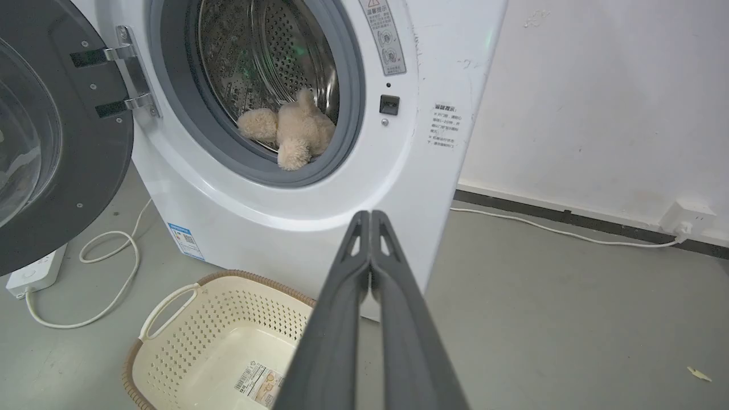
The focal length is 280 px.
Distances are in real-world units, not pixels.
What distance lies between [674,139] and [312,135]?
2.903ft

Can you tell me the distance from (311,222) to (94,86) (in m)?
0.371

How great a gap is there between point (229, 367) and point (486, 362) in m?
0.506

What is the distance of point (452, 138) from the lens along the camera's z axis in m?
0.306

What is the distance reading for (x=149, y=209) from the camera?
892 mm

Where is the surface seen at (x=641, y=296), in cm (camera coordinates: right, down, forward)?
(70.4, 23.9, 67.1)

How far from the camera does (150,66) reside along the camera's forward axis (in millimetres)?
419

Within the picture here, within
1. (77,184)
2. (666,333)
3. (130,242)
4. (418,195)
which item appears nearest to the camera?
(418,195)

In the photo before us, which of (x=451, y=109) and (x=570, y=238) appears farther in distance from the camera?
(x=570, y=238)

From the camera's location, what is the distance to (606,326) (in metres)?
0.613

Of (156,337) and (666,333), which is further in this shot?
(666,333)

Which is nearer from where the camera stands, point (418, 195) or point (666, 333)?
point (418, 195)

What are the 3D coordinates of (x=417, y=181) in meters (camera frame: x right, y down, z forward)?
(0.069, -0.027, 0.351)

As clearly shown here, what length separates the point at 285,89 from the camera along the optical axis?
54.8 centimetres

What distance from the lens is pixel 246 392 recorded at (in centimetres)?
49.5

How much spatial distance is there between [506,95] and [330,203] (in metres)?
0.597

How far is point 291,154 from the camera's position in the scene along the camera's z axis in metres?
0.475

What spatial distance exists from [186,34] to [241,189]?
0.847 feet

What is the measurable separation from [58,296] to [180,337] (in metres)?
0.444

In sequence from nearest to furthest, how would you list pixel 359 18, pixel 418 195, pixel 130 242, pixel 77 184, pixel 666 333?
pixel 359 18 → pixel 418 195 → pixel 77 184 → pixel 666 333 → pixel 130 242

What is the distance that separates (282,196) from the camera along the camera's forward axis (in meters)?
0.481

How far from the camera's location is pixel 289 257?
0.548m

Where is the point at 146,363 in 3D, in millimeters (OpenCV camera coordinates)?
(-336, 252, 421)
